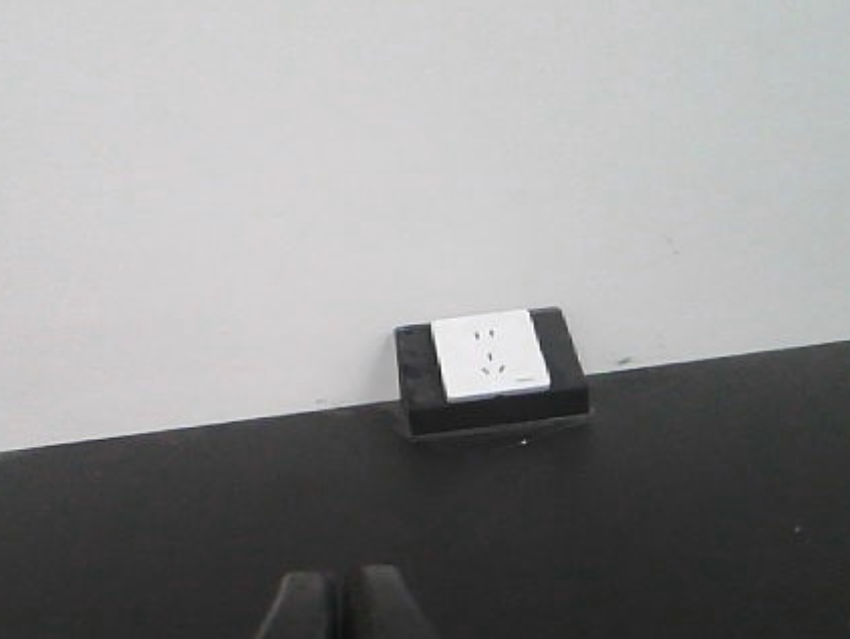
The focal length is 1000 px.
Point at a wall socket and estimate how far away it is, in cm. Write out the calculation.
Location: (488, 351)
Edge pixels: (439, 362), (541, 348)
Size in the image = √((541 - 439)² + (362 - 348)²) = 103 px
Actual size ≈ 8.5 cm
Distance from the camera = focal length × actual size / size in the image = 1000 × 8.5 / 103 = 82.5 cm
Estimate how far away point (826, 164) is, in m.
0.841
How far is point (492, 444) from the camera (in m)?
0.766
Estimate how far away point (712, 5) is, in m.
0.789
